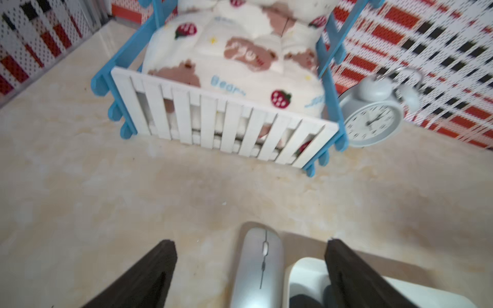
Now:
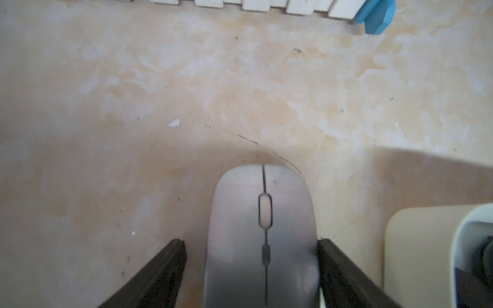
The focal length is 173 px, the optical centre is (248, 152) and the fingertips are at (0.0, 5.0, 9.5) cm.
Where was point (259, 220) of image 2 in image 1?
[260, 250]
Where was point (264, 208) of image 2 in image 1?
[265, 247]
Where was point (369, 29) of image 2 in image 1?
[308, 173]
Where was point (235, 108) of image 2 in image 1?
[251, 200]
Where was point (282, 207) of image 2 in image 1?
[269, 246]
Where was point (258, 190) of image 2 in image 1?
[263, 239]
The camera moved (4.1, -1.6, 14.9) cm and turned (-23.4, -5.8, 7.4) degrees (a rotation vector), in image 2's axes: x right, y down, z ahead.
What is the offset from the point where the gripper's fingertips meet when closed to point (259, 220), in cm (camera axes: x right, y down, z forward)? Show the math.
Match in image 1: (260, 250)
Lens distortion: small, but non-square pixels can throw off triangulation
Depth by eye: about 8.3 cm
Right of the camera: about 0.5 cm
Down from the camera: about 3.1 cm
From the fingertips = (right, down, depth) - fingertips = (0.5, 3.1, 8.3) - (0.0, 5.0, 9.5) = (0.5, -1.9, -1.2) cm
Between the fingers? no
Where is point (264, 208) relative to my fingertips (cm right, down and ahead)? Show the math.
Match in image 1: (265, 247)
Lens distortion: small, but non-square pixels can throw off triangulation
Depth by eye: about 8.6 cm
Right of the camera: about 0.8 cm
Down from the camera: about 2.6 cm
From the fingertips = (right, down, depth) - fingertips = (0.8, 2.6, 8.6) - (0.0, 5.0, 9.5) = (0.8, -2.4, -0.9) cm
Between the fingers? no
